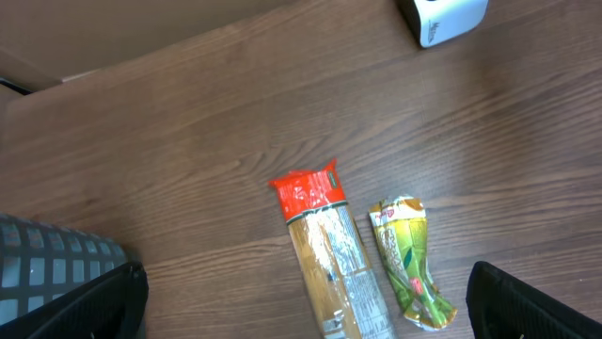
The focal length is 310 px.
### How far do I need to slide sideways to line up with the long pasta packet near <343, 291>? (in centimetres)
Roughly 4.6 centimetres right.

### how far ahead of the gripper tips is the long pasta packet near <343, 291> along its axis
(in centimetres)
17.3 centimetres more.

